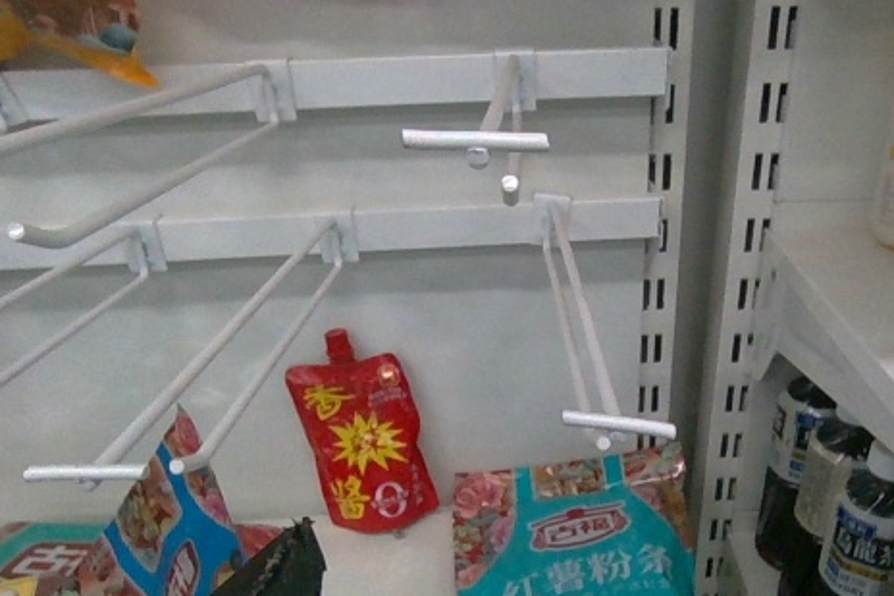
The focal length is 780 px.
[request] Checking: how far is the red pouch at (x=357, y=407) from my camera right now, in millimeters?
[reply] Depth: 615 mm.
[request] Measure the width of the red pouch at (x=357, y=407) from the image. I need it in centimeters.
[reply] Around 9.0 cm, I'd say.
